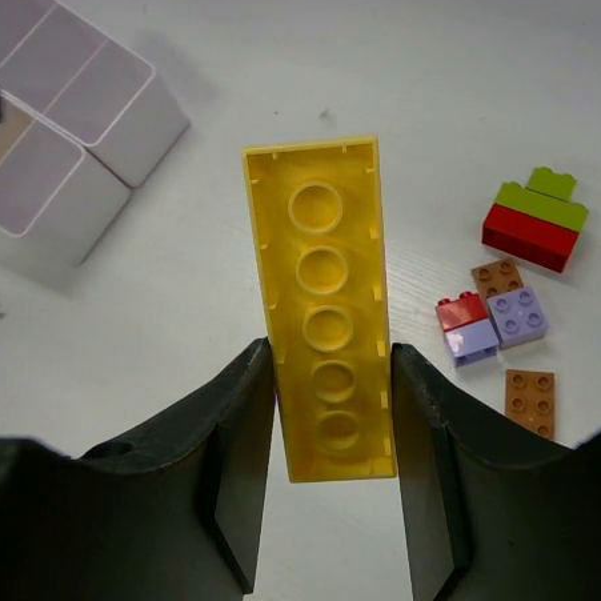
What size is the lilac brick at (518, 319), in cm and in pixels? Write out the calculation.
Real size: about 3.6 cm
Opposite edges: (510, 291), (525, 342)
Size in pixels = sqrt((525 - 510)^2 + (342 - 291)^2) = 53 px
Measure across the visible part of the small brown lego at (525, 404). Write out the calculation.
Real size: about 3.0 cm
Opposite edges: (505, 404), (553, 404)
Size in pixels = 553 - 505 = 48 px
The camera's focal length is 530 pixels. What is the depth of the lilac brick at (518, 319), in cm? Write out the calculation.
Distance from the camera = focal length * real size / size in pixels = 530 * 3.6 / 53 = 36.0 cm
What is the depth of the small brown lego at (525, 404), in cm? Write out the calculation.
Distance from the camera = focal length * real size / size in pixels = 530 * 3.0 / 48 = 33.1 cm
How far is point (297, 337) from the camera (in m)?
0.137
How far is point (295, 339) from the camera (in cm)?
13.7
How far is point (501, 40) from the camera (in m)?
0.474
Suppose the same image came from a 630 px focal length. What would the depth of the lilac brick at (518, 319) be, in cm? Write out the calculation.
Distance from the camera = focal length * real size / size in pixels = 630 * 3.6 / 53 = 42.8 cm
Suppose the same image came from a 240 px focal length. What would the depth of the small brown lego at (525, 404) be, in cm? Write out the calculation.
Distance from the camera = focal length * real size / size in pixels = 240 * 3.0 / 48 = 15.0 cm
